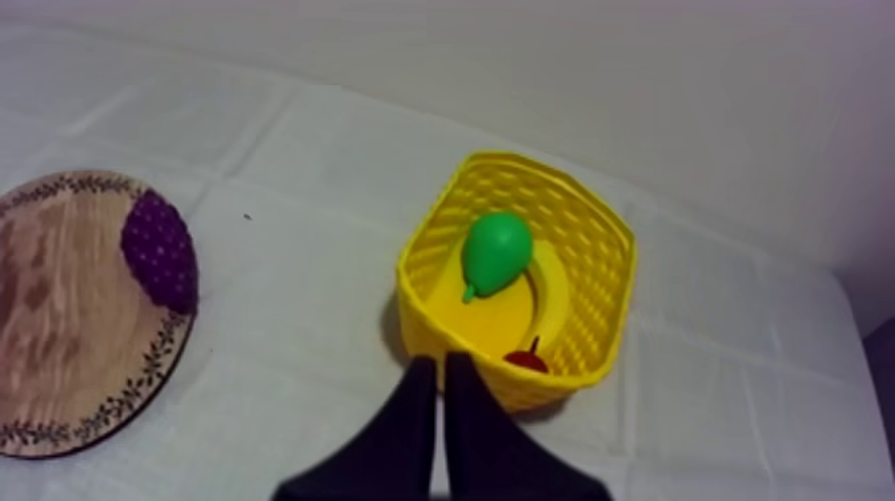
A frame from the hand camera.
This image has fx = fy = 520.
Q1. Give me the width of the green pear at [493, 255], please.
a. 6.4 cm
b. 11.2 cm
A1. a

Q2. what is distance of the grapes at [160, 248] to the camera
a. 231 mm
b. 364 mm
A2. b

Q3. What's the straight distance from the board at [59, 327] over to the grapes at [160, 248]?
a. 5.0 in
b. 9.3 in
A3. a

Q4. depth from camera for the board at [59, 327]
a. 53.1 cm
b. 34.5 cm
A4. b

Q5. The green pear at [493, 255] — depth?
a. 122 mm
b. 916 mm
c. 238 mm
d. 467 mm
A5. d

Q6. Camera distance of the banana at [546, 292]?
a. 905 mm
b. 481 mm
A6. b

